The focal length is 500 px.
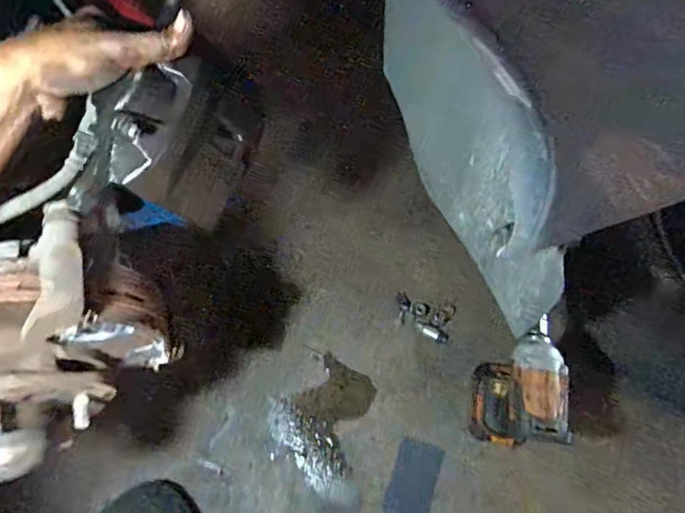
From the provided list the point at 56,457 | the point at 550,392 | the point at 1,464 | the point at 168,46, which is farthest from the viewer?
the point at 56,457

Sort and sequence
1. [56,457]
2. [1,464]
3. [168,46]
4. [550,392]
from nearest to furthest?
[168,46] < [1,464] < [550,392] < [56,457]

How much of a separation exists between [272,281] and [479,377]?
1.309 ft

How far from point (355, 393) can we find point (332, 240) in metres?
0.279

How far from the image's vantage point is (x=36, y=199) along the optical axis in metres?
0.354

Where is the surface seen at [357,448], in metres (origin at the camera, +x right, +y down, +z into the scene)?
(0.026, 0.312, 0.845)

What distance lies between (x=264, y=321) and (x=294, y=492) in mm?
277

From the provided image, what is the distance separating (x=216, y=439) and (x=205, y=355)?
13.6cm

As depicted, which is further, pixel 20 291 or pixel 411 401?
pixel 411 401

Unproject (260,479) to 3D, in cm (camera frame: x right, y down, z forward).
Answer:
(-12.9, 34.9, 82.1)

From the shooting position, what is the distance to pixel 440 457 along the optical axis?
2.748 feet

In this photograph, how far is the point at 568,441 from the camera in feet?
2.010

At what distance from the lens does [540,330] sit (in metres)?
0.668

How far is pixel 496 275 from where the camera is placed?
0.536 m

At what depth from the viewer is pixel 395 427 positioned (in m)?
0.855

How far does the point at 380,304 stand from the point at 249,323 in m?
0.241

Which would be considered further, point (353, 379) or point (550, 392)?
point (353, 379)

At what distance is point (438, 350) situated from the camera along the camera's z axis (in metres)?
0.891

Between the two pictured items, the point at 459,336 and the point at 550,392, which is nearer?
the point at 550,392

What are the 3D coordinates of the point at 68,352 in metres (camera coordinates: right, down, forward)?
(-0.213, 0.074, 0.397)

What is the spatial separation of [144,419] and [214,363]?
0.440 feet

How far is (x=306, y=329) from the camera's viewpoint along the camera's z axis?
0.916m

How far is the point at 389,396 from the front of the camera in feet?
2.869
